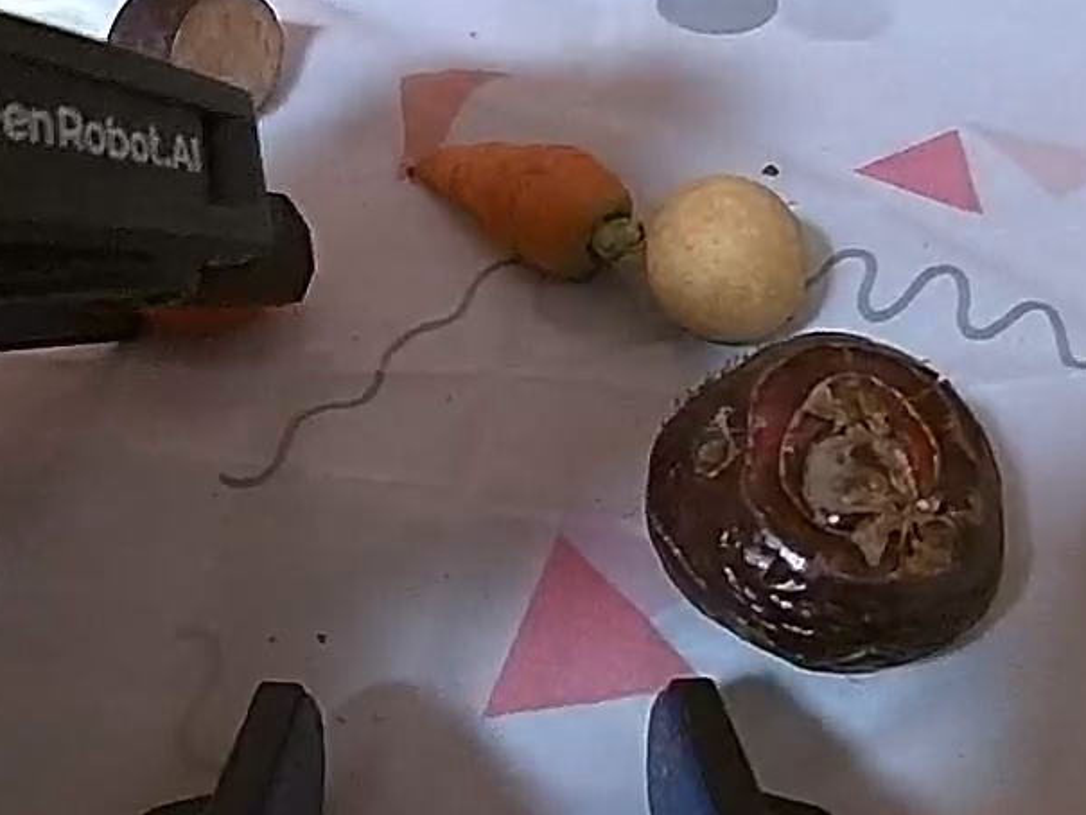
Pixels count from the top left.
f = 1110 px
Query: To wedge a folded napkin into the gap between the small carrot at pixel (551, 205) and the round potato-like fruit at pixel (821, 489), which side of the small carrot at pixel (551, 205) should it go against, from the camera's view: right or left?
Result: Right.
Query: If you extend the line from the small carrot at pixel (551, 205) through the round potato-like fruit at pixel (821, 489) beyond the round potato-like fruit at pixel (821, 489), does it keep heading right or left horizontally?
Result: Right.
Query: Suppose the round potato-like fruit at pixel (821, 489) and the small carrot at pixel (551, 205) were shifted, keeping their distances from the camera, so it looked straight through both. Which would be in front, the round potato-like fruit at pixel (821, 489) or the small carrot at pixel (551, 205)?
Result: The round potato-like fruit.
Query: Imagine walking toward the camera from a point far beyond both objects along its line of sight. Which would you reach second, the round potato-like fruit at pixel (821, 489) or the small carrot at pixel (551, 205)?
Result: The round potato-like fruit.
